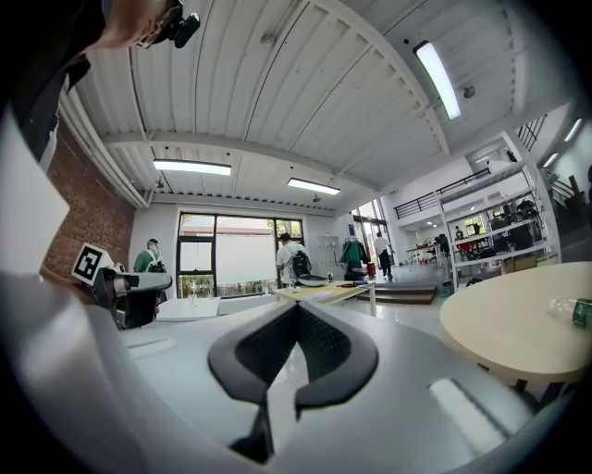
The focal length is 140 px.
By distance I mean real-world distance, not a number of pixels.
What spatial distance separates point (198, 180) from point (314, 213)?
10.763ft

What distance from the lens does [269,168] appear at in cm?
246.0

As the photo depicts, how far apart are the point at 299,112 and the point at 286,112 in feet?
0.535

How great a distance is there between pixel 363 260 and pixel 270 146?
14.821 ft

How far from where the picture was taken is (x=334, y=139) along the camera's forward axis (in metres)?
1.905

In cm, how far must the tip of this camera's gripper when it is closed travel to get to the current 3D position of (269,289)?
385.7

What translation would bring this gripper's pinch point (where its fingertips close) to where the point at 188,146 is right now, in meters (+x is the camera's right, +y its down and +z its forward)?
(-1.510, -1.217, 1.301)

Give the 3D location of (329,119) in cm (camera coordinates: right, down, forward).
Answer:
(40.0, -152.2, 156.1)

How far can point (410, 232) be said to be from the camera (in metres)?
5.070

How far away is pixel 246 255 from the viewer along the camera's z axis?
138.40 inches

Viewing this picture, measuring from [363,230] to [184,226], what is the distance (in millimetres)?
6017

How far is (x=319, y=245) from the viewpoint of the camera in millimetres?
3734

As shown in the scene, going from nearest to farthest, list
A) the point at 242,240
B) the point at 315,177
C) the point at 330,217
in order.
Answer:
the point at 315,177
the point at 242,240
the point at 330,217

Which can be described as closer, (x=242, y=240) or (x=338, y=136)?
(x=338, y=136)

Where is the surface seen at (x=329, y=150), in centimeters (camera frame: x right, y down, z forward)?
(50.5, -139.9, 214.8)

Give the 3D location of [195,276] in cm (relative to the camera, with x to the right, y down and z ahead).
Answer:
(-248.4, 104.3, 277.9)

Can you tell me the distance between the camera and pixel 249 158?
212.0cm

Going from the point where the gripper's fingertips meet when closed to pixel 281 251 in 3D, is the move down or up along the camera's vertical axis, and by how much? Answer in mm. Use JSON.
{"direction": "down", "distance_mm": 245}

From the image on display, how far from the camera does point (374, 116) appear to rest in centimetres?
146.2

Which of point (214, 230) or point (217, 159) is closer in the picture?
point (217, 159)

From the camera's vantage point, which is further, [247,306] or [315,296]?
[247,306]

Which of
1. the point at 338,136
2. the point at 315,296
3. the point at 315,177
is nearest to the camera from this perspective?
the point at 315,296

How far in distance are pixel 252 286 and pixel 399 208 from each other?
20.549 feet

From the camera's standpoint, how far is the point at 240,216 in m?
3.664

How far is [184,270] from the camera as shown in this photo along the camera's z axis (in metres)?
2.667

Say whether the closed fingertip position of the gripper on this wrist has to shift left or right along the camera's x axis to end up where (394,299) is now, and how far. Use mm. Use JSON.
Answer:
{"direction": "right", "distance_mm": 1952}

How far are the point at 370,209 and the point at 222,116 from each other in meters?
5.871
